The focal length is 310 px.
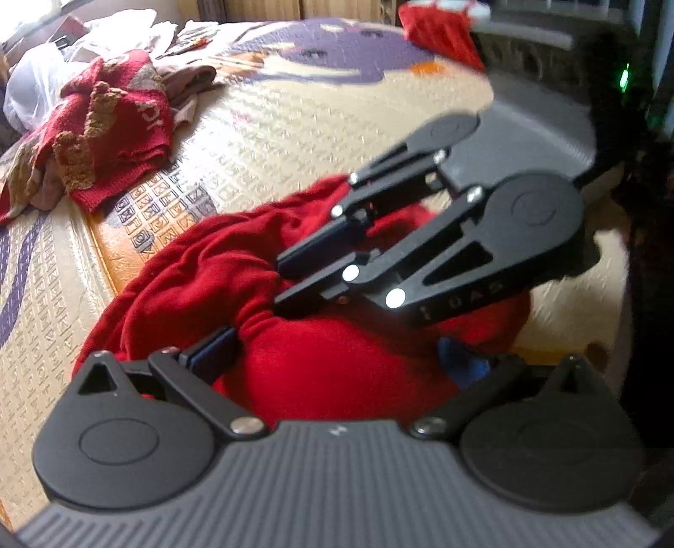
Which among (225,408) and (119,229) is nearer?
(225,408)

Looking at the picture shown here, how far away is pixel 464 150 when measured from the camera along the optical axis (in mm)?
145

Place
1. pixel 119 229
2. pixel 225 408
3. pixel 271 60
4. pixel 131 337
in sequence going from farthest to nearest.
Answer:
pixel 271 60 → pixel 119 229 → pixel 131 337 → pixel 225 408

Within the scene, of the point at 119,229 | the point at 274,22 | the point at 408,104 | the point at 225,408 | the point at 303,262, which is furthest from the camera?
the point at 274,22

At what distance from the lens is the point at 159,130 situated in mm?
342

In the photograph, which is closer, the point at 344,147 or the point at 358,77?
the point at 344,147

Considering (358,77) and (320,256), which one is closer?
(320,256)

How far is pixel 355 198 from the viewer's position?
0.572ft

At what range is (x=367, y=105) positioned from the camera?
0.377m

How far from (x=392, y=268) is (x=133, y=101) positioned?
1.448 feet

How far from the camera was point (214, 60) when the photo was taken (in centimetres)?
57.1

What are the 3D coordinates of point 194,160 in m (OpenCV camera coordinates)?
(-0.169, -0.119, 0.330)

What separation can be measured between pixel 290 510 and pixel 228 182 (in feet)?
1.006

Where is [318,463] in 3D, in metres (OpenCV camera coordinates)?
(-0.004, 0.039, 0.051)

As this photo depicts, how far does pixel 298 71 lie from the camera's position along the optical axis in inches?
18.27

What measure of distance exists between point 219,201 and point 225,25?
3.915ft

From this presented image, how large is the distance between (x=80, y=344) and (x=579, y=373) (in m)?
0.329

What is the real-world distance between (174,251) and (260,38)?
29.69 inches

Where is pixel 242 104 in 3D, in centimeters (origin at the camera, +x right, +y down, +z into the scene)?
(-13.9, -22.9, 40.2)

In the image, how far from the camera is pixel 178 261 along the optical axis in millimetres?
162

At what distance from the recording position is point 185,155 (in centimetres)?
33.8

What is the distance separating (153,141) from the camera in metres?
0.336

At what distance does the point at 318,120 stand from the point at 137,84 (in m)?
0.310
